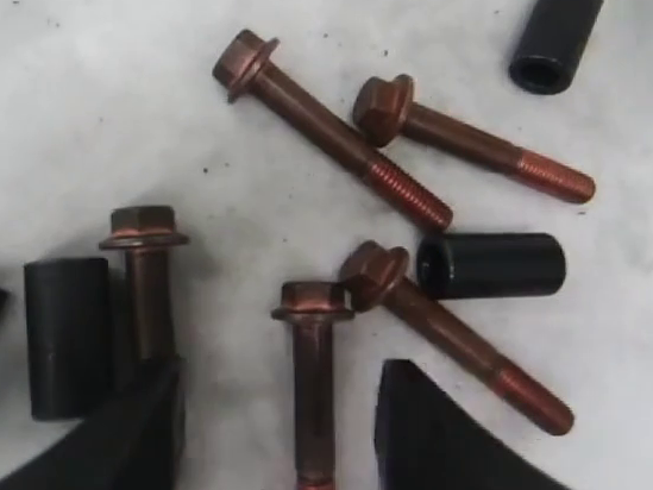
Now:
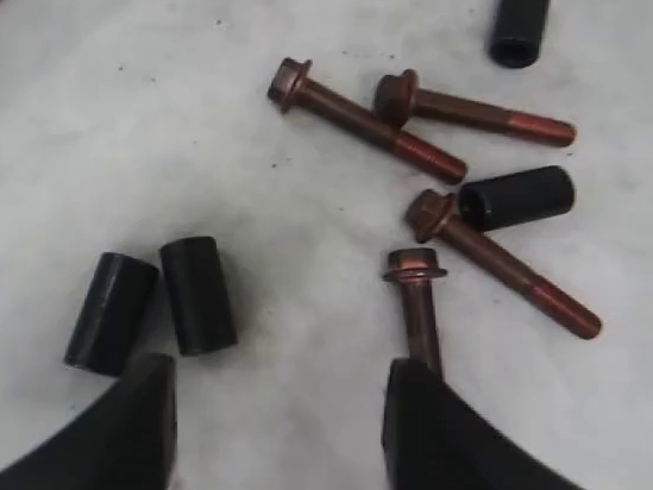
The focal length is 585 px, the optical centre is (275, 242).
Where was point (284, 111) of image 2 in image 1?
[232, 99]
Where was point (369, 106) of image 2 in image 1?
[345, 112]
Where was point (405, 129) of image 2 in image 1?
[384, 151]
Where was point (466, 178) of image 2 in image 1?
[449, 228]
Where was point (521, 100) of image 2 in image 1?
[536, 137]
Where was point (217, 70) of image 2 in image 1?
[151, 27]
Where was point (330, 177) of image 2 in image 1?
[277, 198]
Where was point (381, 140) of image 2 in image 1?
[351, 162]
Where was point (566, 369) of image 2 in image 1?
hidden
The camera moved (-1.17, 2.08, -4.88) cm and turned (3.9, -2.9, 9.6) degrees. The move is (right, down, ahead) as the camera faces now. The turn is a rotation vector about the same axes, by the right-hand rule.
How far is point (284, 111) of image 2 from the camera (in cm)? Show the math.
Match in image 1: (232, 99)
Lens distortion: small
Corrected for the turn = (232, 99) rotated by (-3.9, 2.9, -9.6) degrees = (242, 147)
Shift in x = 242 - 284 = -42 px
Pixels from centre = 242 - 275 = -33 px
Depth = (focal length × move right - pixels from centre × move ahead) / shift = (585 × (-1.17) - (-33) × (-4.88)) / (-42) = (-684.45 - 161.04) / (-42) = -845.49 / (-42) = 20.1 cm
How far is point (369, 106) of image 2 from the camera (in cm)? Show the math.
Match in image 1: (345, 112)
Lens distortion: small
Corrected for the turn = (345, 112) rotated by (-3.9, 2.9, -9.6) degrees = (355, 140)
Shift in y = 140 - 106 = 34 px
Pixels from centre = 140 - 242 = -102 px
Depth = (focal length × move down - pixels from centre × move ahead) / shift = (585 × 2.08 - (-102) × (-4.88)) / 34 = (1216.8 - 497.76) / 34 = 719.04 / 34 = 21.1 cm
